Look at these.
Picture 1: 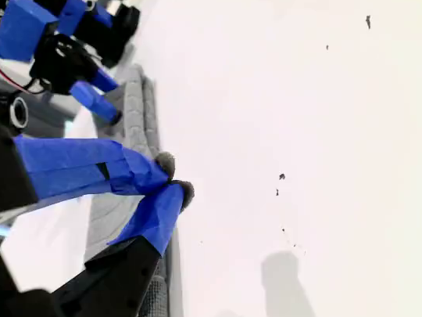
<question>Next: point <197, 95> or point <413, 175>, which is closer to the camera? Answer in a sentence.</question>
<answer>Point <413, 175> sits closer.</answer>
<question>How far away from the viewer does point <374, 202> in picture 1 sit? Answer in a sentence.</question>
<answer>That's 13.5 centimeters.</answer>
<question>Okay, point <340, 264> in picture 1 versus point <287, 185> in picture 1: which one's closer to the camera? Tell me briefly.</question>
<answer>Point <340, 264> in picture 1.</answer>
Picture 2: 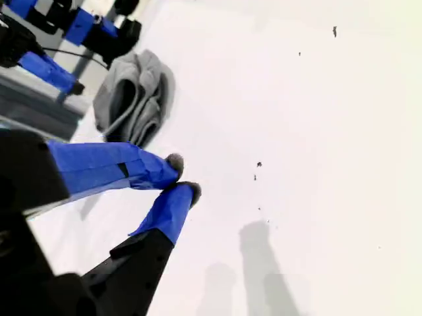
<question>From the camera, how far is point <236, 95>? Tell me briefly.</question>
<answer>21.9 centimeters, roughly.</answer>
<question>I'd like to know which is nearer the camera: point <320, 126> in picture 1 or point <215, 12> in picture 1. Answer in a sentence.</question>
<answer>That would be point <320, 126> in picture 1.</answer>
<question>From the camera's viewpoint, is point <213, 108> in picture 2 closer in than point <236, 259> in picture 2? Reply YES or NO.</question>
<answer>NO</answer>
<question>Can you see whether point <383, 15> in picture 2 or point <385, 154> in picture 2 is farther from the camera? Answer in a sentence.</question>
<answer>Point <383, 15> in picture 2 is more distant.</answer>
